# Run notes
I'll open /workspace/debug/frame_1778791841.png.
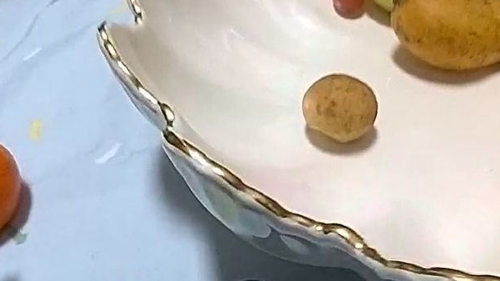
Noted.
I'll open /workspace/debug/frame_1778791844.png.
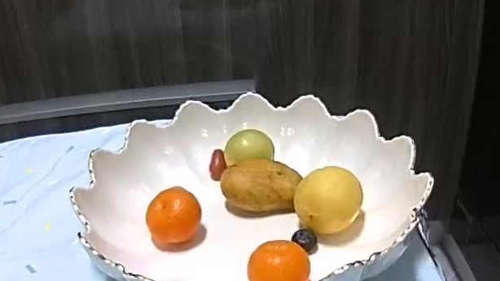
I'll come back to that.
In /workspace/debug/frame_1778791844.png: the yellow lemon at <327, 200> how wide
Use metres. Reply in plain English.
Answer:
roughly 0.057 m
